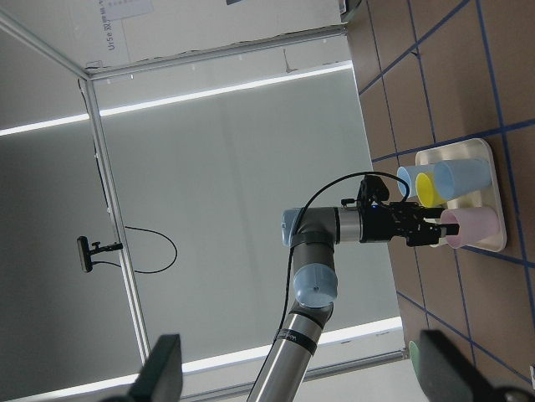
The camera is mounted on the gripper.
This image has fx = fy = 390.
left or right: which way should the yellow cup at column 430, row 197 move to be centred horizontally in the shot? Left
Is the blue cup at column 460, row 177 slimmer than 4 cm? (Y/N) N
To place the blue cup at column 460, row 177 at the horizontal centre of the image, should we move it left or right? Left
